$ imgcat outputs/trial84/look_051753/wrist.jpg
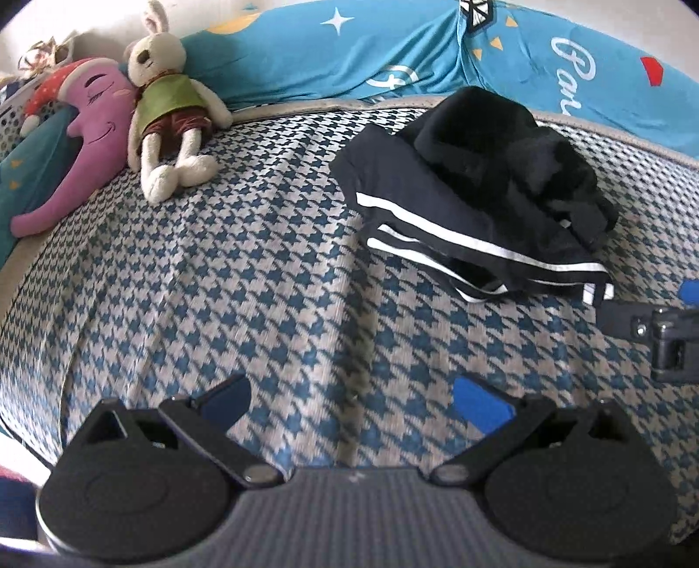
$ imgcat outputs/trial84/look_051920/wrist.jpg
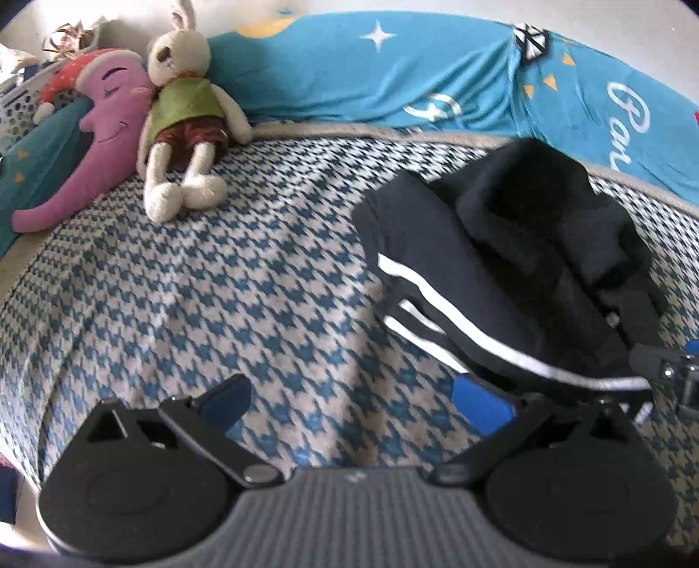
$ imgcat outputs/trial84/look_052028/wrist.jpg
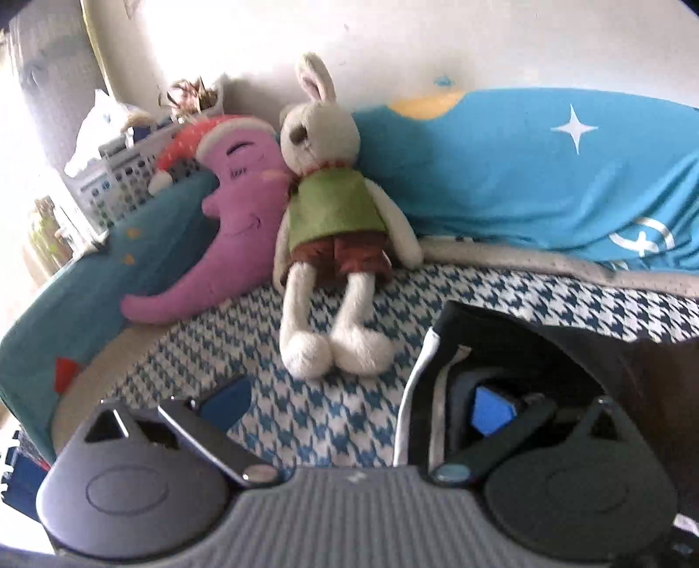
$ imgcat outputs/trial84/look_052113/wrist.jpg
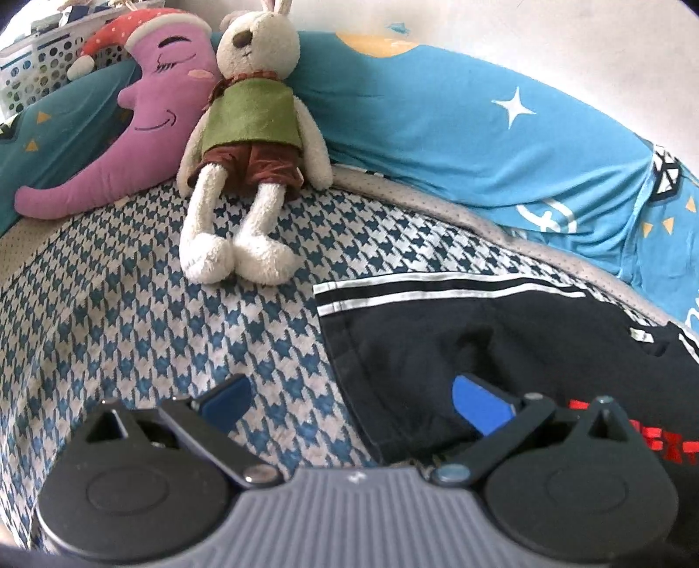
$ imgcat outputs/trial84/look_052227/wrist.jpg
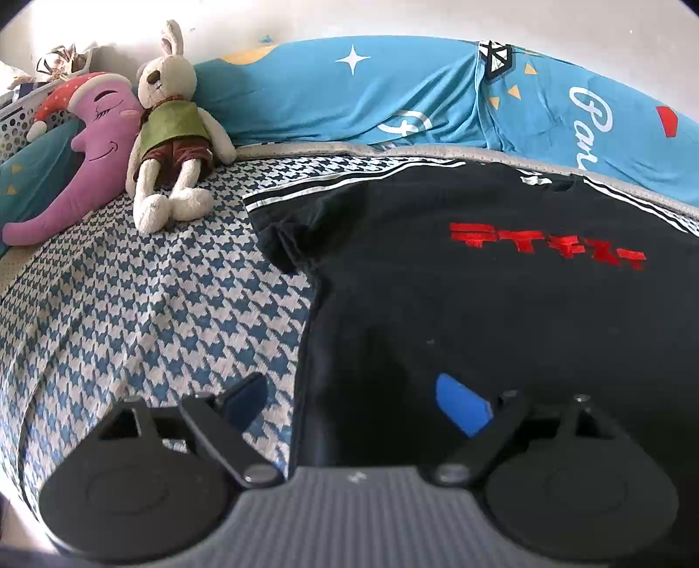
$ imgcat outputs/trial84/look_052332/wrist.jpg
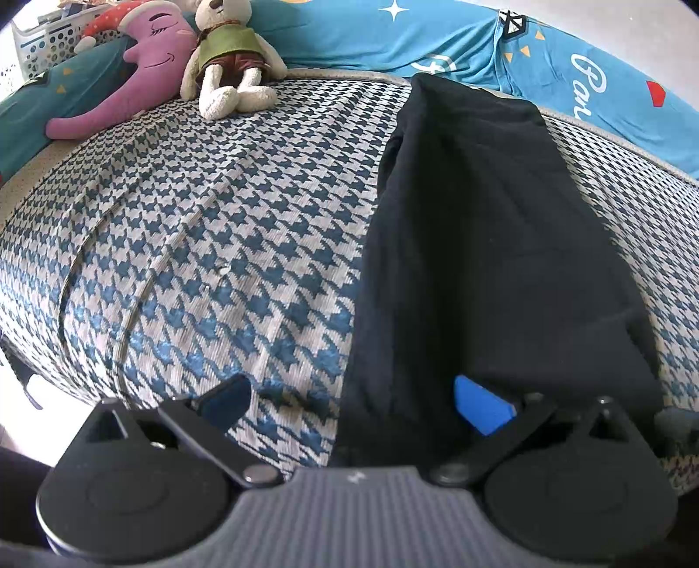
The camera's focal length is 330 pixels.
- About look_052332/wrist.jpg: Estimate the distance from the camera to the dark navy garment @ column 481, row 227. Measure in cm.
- 21.0 cm
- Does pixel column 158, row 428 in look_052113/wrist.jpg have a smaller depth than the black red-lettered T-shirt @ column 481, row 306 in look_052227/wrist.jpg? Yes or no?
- Yes
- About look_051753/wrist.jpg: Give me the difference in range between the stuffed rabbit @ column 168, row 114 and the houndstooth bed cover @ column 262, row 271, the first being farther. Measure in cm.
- 8.5 cm
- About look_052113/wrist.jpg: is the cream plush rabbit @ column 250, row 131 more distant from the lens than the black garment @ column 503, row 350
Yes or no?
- Yes
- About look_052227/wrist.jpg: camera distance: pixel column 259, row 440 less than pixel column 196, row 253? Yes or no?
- Yes
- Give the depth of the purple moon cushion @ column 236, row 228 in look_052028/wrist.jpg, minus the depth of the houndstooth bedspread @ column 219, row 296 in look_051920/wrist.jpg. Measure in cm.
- 14.9 cm
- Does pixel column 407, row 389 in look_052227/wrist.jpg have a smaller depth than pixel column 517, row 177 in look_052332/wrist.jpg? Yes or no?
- Yes
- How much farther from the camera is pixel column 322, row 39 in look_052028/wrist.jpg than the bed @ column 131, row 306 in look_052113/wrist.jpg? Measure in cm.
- 16.9 cm
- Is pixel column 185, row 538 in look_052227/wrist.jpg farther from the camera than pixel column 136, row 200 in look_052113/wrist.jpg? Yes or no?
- No
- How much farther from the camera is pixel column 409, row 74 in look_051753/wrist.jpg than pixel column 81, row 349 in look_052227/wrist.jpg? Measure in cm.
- 17.4 cm
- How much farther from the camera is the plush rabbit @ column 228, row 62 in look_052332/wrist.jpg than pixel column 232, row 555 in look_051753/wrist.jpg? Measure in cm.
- 32.1 cm
